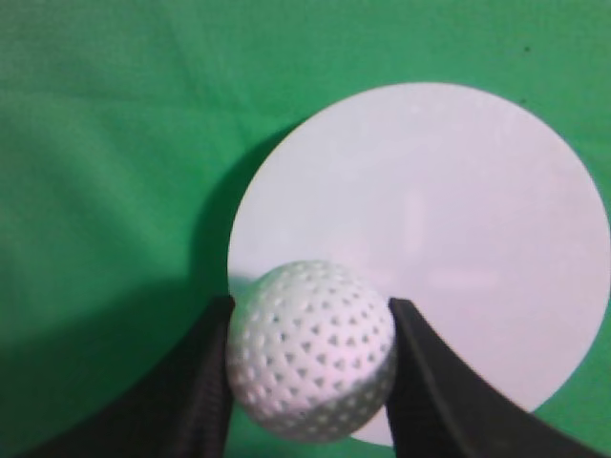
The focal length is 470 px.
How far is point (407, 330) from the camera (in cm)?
9.9
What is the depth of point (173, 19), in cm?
17.5
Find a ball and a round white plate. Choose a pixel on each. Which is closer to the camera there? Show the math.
Ball: at (312, 350), depth: about 9.2 cm
Round white plate: at (449, 230), depth: about 15.4 cm
Depths: 9.2 < 15.4
Answer: ball
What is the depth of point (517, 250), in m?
0.152
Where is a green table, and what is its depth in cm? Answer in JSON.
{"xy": [96, 191], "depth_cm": 19.2}
